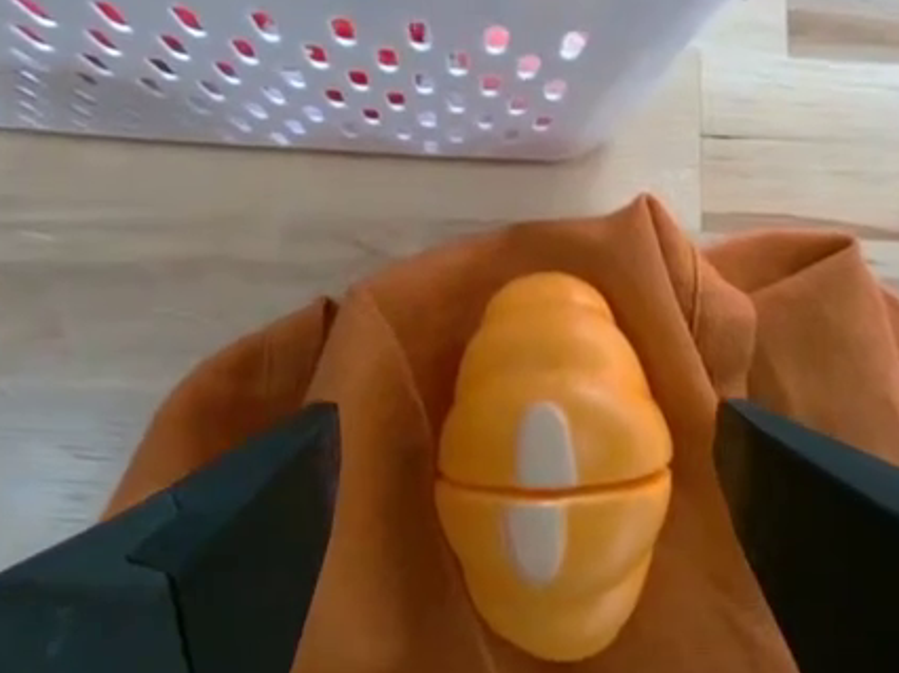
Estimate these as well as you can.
- Longest side of the orange ridged toy near column 553, row 467 — how long?
A. 10.3 cm B. 6.5 cm
- B
- How wide do my fingers need to spread to hold the orange ridged toy near column 553, row 467?
A. 1.9 cm B. 0.9 cm C. 4.1 cm
- C
- I want to know how far the orange ridged toy near column 553, row 467 is from the camera.
A. 11.3 cm B. 4.4 cm C. 7.1 cm D. 18.2 cm
- A
